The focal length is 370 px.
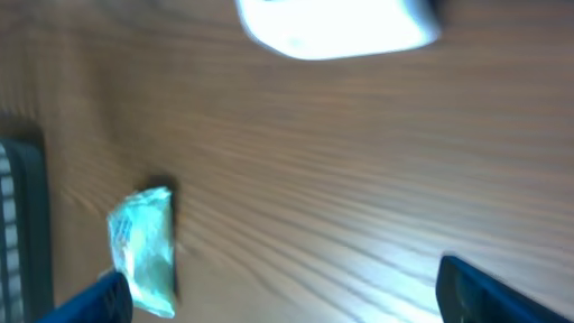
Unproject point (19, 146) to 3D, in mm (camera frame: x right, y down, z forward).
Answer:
(-389, -22, 509)

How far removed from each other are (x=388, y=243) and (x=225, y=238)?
0.145 meters

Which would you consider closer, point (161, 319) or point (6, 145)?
point (161, 319)

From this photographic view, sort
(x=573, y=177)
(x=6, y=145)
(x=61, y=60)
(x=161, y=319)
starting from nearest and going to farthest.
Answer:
(x=573, y=177), (x=161, y=319), (x=61, y=60), (x=6, y=145)

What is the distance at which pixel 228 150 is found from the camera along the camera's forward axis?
30.6 cm

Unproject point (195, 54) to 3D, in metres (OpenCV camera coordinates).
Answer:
(-0.081, -0.094, 0.316)

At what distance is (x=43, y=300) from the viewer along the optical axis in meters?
0.534

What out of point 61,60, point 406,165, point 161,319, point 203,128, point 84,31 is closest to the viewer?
point 406,165

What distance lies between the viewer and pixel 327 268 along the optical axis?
0.861 ft

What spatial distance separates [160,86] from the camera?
34.7cm

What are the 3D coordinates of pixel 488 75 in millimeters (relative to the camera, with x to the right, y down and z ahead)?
(106, -45, 194)

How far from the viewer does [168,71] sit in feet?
1.108

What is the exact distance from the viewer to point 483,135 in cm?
19.8

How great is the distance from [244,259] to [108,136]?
228mm

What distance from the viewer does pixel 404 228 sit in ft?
0.748

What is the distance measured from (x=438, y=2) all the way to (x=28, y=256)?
59.2cm

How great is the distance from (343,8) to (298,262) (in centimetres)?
18.3

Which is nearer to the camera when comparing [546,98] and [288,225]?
[546,98]

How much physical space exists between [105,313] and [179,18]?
30.0 centimetres

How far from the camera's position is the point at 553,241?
0.611 ft

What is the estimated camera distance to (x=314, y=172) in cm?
26.0

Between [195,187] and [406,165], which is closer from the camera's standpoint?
[406,165]

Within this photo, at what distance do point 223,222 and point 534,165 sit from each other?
228mm
